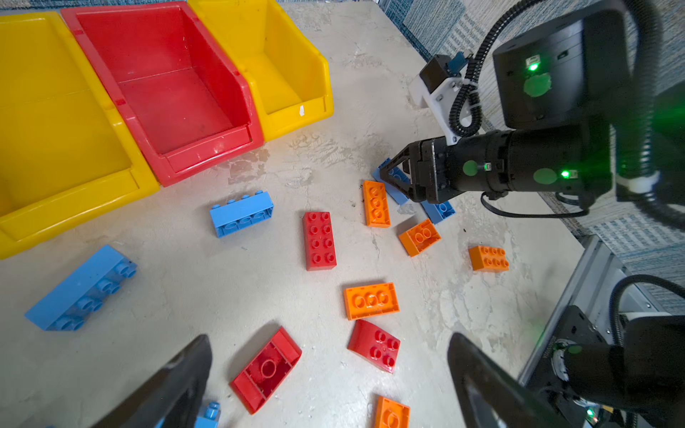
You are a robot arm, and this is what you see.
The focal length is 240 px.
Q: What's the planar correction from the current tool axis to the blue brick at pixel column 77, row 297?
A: You'd move 7.8 inches left and 2.2 inches down.
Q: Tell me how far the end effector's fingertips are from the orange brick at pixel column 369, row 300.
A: 7.8 inches from the fingertips.
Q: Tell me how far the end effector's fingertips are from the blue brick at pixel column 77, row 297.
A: 8.6 inches from the fingertips.
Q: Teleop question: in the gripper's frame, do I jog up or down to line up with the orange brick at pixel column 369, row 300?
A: Shift down.
